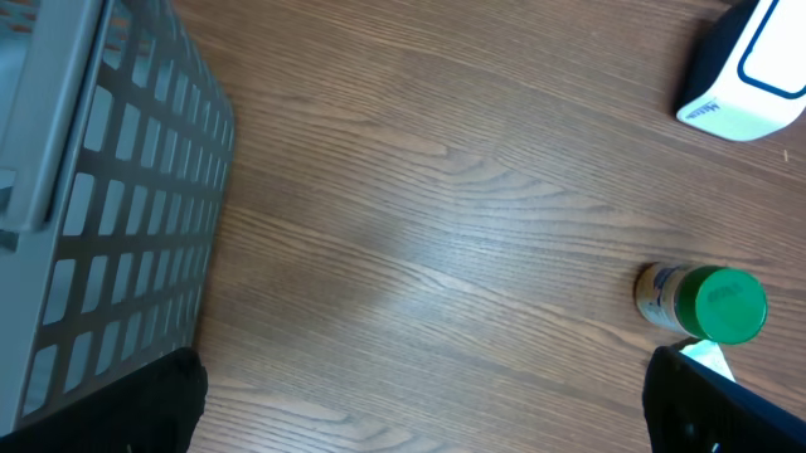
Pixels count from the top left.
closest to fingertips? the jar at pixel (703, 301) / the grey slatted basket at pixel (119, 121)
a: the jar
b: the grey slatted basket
b
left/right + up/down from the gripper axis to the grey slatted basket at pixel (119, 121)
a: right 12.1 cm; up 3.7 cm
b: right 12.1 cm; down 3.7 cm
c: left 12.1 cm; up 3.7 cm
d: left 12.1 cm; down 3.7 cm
c
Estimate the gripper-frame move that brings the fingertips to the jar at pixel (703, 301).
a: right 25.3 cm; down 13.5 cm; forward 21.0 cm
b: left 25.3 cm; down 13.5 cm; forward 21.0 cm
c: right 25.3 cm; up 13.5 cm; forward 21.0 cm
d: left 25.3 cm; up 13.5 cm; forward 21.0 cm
a
